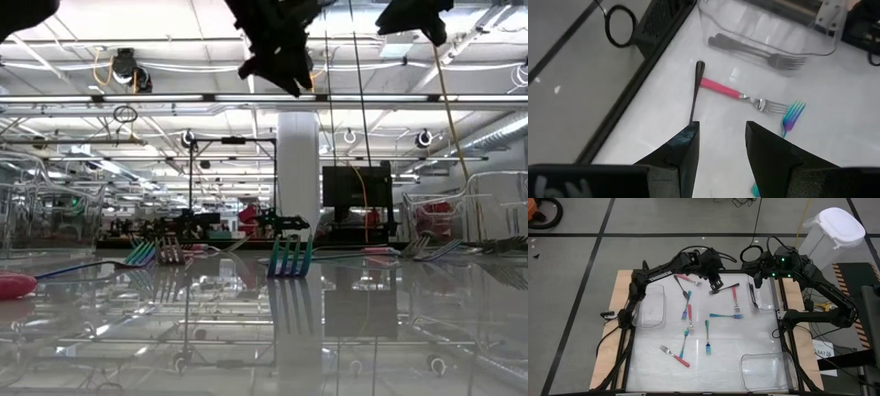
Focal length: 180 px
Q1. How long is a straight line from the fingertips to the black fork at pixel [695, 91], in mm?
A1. 266

